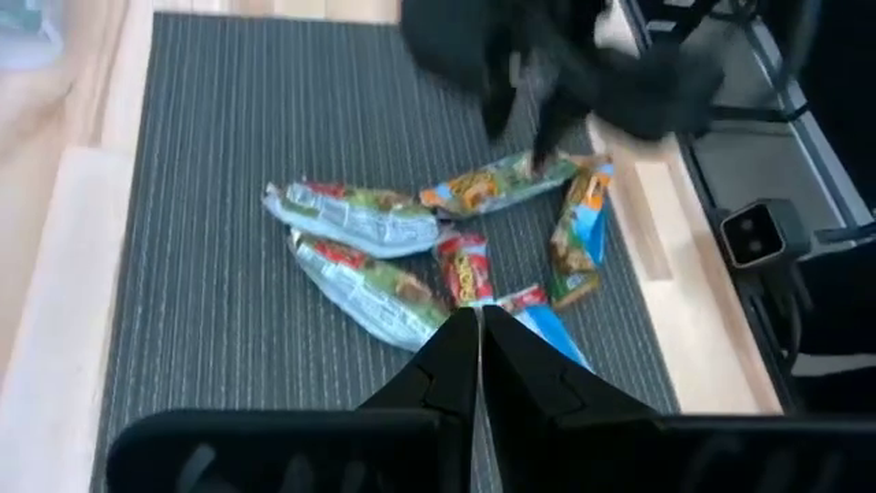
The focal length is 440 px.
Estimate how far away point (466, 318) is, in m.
0.097
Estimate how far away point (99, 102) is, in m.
0.314
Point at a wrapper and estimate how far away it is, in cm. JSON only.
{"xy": [375, 219], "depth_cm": 30.0}
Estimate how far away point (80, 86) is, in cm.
31.6
